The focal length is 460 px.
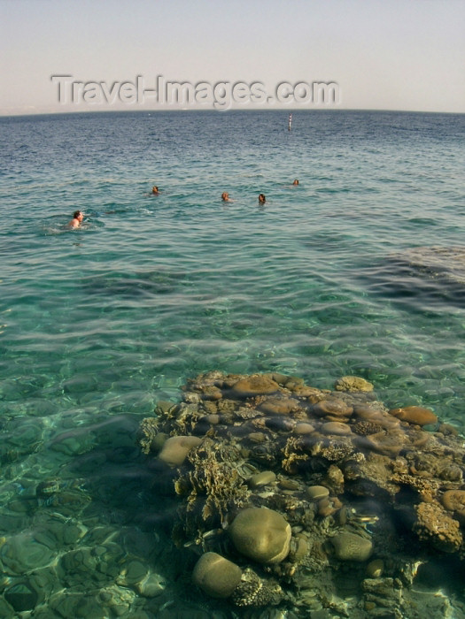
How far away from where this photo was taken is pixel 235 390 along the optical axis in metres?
9.09

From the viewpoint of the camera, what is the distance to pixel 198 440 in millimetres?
7551

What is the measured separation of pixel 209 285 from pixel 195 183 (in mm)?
20266

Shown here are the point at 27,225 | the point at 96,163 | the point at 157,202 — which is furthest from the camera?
the point at 96,163

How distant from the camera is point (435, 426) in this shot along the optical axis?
8070 millimetres

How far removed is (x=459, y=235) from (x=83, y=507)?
18507mm

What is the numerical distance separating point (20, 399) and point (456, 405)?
27.5ft

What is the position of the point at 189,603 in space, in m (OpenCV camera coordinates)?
(-0.49, 3.37, 5.28)

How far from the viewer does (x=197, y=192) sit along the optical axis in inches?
1177

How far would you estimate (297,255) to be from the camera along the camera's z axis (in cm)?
1752

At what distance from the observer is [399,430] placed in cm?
780

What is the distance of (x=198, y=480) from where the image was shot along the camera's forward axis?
6742mm

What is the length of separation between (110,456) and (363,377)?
209 inches

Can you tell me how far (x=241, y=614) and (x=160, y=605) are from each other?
932mm

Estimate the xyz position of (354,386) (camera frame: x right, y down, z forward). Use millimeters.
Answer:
(2444, 1550, 9234)

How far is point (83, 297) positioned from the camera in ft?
45.4

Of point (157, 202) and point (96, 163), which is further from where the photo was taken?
point (96, 163)

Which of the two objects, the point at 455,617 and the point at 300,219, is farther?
the point at 300,219

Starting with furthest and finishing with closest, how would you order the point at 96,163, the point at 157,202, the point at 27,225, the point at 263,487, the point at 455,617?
the point at 96,163, the point at 157,202, the point at 27,225, the point at 263,487, the point at 455,617

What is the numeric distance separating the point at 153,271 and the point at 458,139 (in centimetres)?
7267

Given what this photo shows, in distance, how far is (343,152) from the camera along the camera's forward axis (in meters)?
52.2

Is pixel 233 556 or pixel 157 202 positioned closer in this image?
pixel 233 556

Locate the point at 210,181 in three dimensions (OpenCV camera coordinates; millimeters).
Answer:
(-1611, -9311, 33594)
